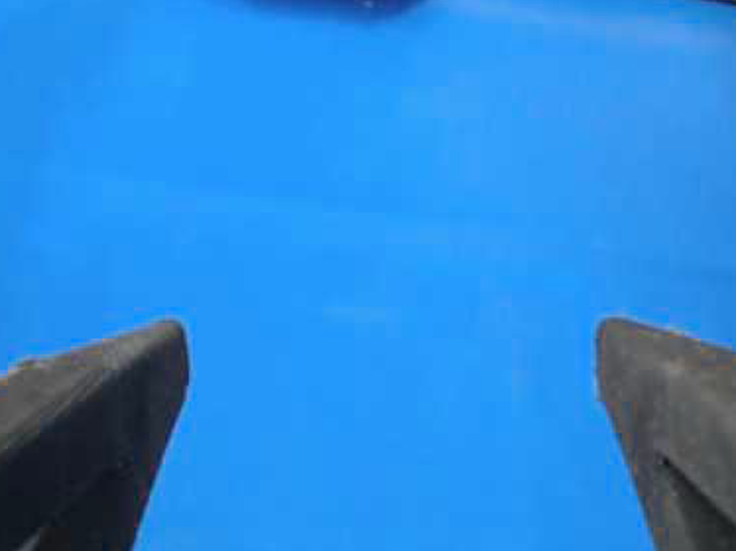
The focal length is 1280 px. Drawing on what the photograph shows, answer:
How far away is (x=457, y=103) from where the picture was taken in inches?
26.00

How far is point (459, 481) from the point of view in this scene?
0.480 meters

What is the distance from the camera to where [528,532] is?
1.536ft

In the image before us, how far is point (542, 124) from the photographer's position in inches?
25.84

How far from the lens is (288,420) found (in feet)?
1.598

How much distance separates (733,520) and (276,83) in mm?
553

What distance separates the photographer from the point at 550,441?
1.648 ft

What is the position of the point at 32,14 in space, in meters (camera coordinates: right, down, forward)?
(-0.170, -0.133, 0.658)

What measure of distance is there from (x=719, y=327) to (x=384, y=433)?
172 millimetres

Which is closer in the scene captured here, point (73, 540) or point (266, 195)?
point (73, 540)

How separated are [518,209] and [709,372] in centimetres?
48.4

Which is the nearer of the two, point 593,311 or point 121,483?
point 121,483

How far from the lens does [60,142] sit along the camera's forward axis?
0.586 meters

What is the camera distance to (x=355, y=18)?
0.705 metres

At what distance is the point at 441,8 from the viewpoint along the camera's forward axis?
721 mm

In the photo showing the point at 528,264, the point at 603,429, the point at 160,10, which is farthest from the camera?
the point at 160,10

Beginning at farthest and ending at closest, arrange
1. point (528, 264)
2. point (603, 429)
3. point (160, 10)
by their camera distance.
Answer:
point (160, 10)
point (528, 264)
point (603, 429)

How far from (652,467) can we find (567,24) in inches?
24.32

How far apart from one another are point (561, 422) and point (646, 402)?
37.9 cm

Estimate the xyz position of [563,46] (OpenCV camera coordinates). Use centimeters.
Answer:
(10.9, -12.8, 71.1)

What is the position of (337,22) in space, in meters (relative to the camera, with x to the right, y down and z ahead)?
(-0.016, -0.138, 0.699)

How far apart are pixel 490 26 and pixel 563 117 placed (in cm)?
8.3
